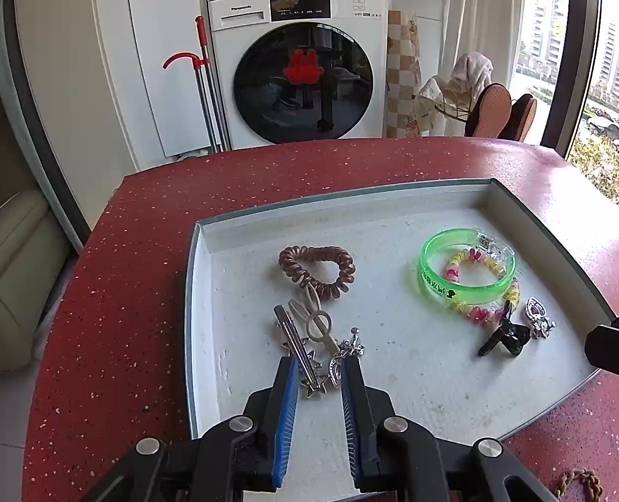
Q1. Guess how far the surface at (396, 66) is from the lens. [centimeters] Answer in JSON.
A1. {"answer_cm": 103.1}

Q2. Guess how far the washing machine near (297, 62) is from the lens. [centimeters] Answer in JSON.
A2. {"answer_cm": 90.9}

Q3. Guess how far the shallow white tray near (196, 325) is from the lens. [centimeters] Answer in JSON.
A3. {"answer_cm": 18.1}

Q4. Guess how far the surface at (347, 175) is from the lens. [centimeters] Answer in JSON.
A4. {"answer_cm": 34.5}

